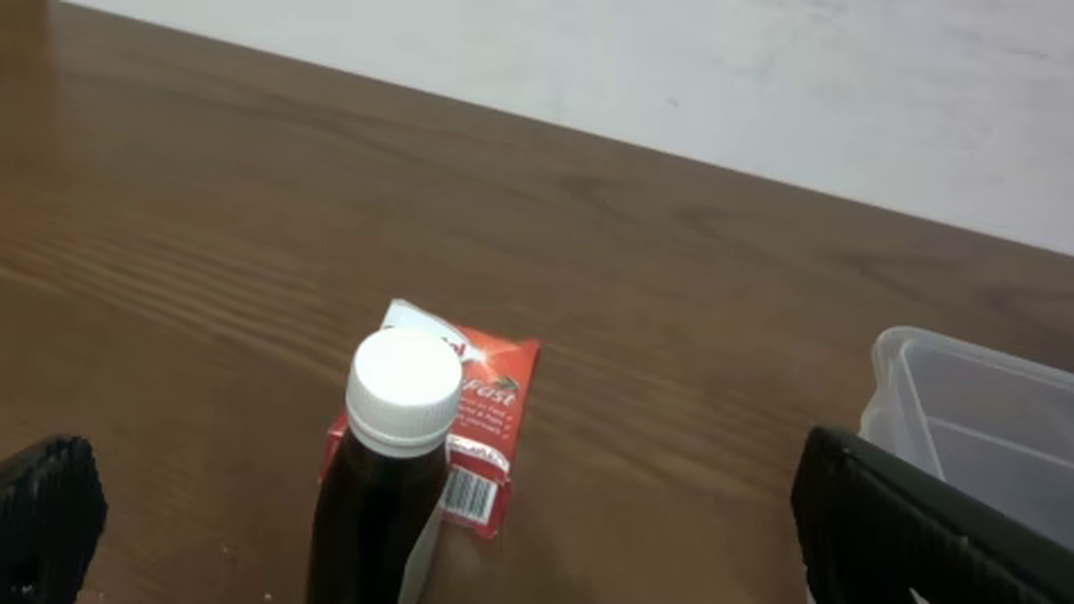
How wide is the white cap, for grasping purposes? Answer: 2.8 cm
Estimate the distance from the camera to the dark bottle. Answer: 19.6 cm
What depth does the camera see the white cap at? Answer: 18.5 cm
